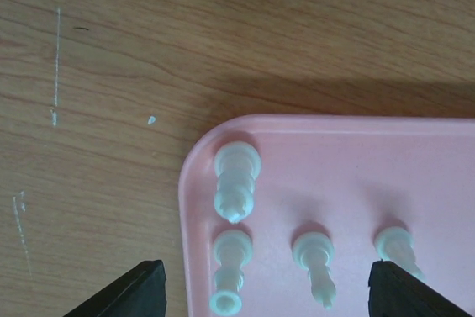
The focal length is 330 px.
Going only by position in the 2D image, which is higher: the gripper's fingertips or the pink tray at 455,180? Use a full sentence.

In the 2D image, the pink tray at 455,180 appears higher than the gripper's fingertips.

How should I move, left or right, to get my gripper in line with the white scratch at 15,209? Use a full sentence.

With the gripper as reference, the white scratch at 15,209 sits to the left.

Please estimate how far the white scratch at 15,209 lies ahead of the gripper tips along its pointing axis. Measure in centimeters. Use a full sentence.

The approach-axis offset between the TCP and the white scratch at 15,209 is 5.5 centimeters.

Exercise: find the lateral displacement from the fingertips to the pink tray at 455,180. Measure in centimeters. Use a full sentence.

The side offset from the fingertips to the pink tray at 455,180 works out to 8.5 centimeters to the right.

